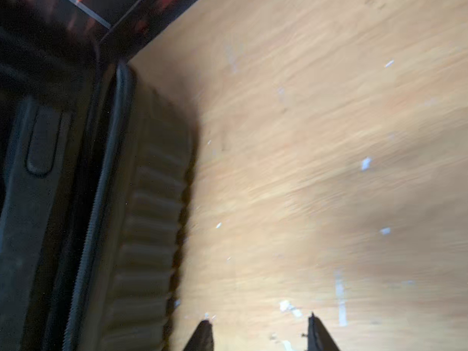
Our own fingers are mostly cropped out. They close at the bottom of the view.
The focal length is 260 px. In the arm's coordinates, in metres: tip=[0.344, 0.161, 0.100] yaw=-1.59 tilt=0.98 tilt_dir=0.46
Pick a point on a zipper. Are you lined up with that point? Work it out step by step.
Zipper: at (82, 269)
Where the gripper would land, going straight down: (330, 316)
Error right in the image ≈ -0.131 m
Error up in the image ≈ 0.024 m
Image right, in the arm's axes = (cos(yaw), sin(yaw)) = (cos(-1.59), sin(-1.59)) = (-0.019, -1.000)
Image up, in the arm's axes = (-sin(yaw), cos(yaw)) = (1.000, -0.019)
Move = error right * image right + error up * image up = -0.131 * (-0.019, -1.000) + 0.024 * (1.000, -0.019) = (0.026, 0.131) m
Goal = tip + move = (0.344, 0.161) + (0.026, 0.131) = (0.370, 0.292) m
Distance to move = sqrt(0.026^2 + 0.131^2) = 0.134 m
Lined up (within 0.02 m)? 0.134 >= 0.02, so no
